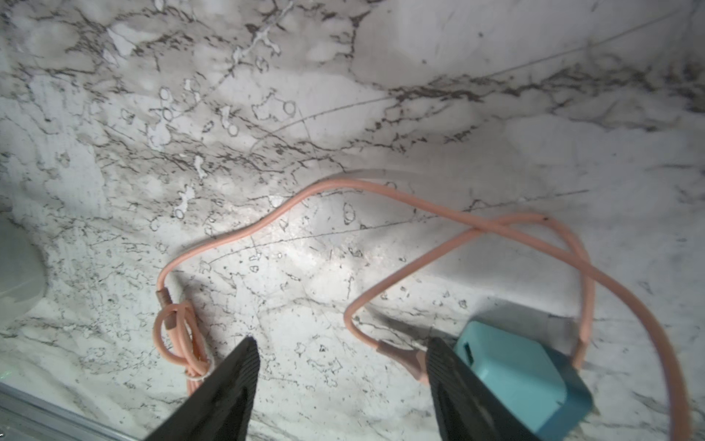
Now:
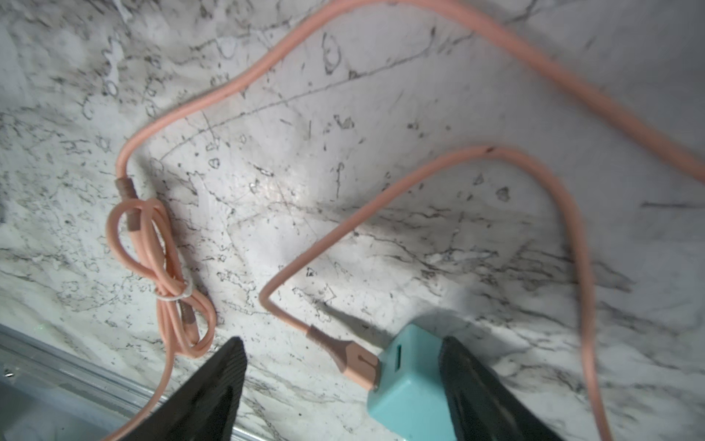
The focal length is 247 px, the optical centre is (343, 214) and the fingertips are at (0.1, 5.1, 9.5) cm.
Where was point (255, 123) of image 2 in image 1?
[290, 246]
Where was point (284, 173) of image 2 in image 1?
[308, 279]
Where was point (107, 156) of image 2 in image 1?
[163, 256]
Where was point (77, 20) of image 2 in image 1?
[162, 171]
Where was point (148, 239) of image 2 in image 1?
[181, 333]
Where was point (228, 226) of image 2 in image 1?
[258, 312]
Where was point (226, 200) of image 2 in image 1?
[259, 293]
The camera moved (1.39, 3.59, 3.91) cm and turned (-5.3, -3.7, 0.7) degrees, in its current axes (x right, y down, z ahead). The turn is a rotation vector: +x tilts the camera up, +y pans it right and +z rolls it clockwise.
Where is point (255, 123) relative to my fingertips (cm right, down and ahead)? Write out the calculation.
In image 1: (290, 246)
Lens distortion: small, but non-square pixels can throw off triangulation
Depth by eye ≈ 9.3 cm
Right of the camera ≈ -3.3 cm
Down from the camera ≈ -3.2 cm
Offset = (right, down, depth) - fingertips = (-3.3, -3.2, 9.3) - (0.1, 5.1, 9.5) = (-3.4, -8.3, -0.2) cm
Between the fingers? no
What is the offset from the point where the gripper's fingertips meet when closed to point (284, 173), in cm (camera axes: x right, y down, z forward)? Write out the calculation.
In image 1: (308, 279)
Lens distortion: small, but non-square pixels can throw off triangulation
Depth by eye ≈ 9.8 cm
Right of the camera = (x - centre x) · depth / focal length = (284 - 343) · 9.8 / 247 = -2.3 cm
Down from the camera = (y - centre y) · depth / focal length = (173 - 214) · 9.8 / 247 = -1.6 cm
Offset = (right, down, depth) - fingertips = (-2.3, -1.6, 9.8) - (0.1, 5.1, 9.5) = (-2.4, -6.7, 0.3) cm
Between the fingers? no
